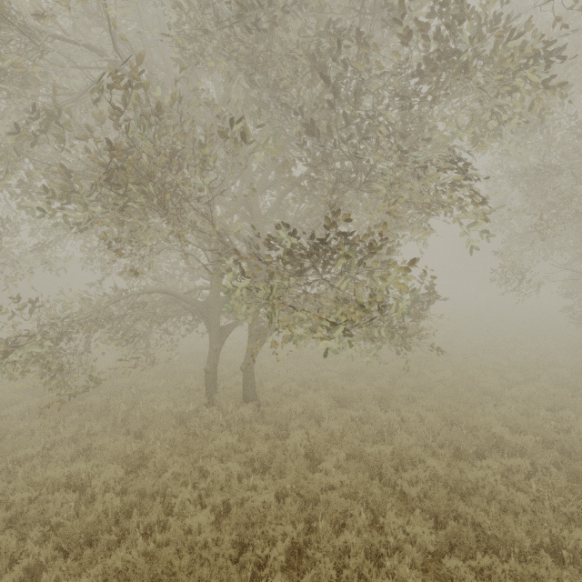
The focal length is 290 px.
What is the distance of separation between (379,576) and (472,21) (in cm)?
841

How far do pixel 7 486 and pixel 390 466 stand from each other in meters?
8.50

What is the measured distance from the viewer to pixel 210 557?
4426 mm

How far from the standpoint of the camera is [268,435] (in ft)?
27.1

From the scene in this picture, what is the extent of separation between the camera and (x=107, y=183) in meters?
5.45

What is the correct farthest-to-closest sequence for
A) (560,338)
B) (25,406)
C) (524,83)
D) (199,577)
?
(560,338) → (25,406) → (524,83) → (199,577)

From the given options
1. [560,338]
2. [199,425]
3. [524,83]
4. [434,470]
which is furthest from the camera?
[560,338]

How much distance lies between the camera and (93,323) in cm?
955

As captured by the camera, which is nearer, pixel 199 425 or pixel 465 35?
pixel 465 35

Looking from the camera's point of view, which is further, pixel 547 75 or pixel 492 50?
pixel 492 50

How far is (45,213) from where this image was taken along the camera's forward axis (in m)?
5.39

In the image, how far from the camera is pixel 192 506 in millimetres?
5582

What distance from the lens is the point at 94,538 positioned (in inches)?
201

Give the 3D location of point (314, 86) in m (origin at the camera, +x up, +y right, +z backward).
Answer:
(4.02, 0.46, -5.73)

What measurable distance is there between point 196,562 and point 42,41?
8596 millimetres

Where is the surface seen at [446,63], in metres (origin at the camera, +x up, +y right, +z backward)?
(4.01, 2.74, -5.12)

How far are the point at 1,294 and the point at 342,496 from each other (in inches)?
1120

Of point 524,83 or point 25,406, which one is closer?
point 524,83

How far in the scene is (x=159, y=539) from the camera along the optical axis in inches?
200

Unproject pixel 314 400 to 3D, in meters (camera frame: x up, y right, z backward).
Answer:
(-3.87, 0.82, -10.27)

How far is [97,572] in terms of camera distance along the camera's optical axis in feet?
13.8

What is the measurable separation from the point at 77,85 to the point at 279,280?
693 cm

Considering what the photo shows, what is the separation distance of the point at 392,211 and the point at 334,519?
5622 millimetres
